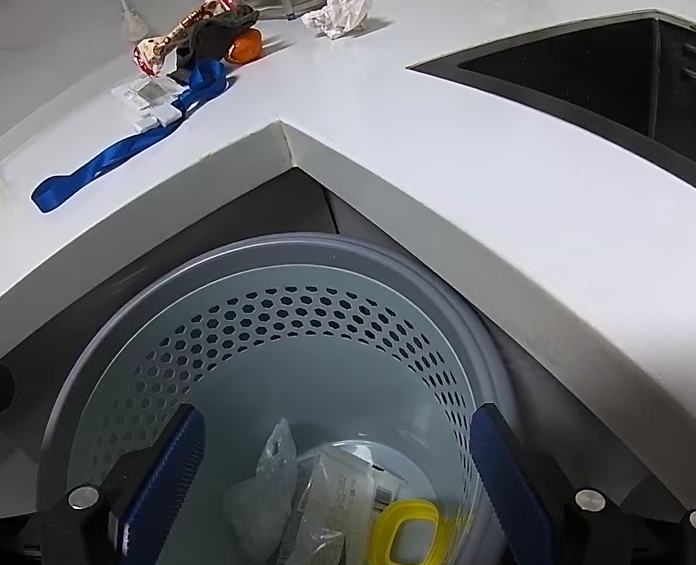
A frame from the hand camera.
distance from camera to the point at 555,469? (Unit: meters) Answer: Somewhere near 0.082 m.
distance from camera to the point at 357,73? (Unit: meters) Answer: Somewhere near 0.278 m.
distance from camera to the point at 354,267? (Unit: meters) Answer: Somewhere near 0.250 m.
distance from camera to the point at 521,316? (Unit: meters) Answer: Somewhere near 0.135 m.
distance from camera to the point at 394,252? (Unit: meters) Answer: Somewhere near 0.232 m.
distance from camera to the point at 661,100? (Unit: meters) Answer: Somewhere near 0.394 m.
